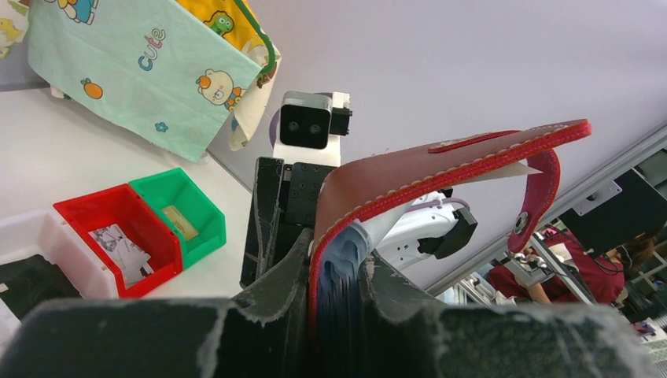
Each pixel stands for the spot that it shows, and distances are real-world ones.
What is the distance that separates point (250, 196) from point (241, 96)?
295mm

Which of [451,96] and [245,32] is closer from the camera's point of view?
[245,32]

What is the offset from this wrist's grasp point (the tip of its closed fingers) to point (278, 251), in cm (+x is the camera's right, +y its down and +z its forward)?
(-4.6, 3.0, 11.7)

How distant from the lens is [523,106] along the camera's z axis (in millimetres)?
734

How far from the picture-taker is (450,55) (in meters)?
0.737

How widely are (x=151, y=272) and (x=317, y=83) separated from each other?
55.1 cm

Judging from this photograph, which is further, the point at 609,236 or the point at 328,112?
the point at 609,236

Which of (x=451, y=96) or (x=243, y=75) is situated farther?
(x=451, y=96)

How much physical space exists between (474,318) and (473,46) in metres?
0.802

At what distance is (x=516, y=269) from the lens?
3.307 feet

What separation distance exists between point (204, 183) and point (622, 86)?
3.052 feet

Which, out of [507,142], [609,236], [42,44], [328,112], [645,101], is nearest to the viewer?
[507,142]

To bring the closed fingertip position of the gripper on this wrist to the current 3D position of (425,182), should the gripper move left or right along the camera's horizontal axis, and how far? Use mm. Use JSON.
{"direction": "right", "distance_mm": 26}

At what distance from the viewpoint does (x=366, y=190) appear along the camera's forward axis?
10.4 cm

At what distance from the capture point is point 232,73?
65.6 centimetres

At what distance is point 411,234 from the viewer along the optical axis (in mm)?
485

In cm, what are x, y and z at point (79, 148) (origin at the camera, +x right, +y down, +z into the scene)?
(-51.7, -8.3, 67.1)

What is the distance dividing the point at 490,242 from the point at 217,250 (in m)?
0.667

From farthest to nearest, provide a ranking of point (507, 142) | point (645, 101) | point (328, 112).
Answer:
point (645, 101), point (328, 112), point (507, 142)

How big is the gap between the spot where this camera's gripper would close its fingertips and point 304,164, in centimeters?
13.8

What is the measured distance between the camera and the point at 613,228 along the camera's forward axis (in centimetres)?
86.0

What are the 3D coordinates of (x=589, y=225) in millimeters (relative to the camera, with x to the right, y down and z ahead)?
(663, 94, 891)

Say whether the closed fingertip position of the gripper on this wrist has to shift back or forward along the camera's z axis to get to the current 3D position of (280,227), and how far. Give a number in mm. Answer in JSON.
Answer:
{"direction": "forward", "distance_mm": 121}

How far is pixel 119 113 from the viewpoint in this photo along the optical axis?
687 millimetres

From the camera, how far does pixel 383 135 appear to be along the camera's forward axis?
0.845m

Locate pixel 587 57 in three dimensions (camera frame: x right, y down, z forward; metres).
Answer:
(0.493, -0.263, 0.669)

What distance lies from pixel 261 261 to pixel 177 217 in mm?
573
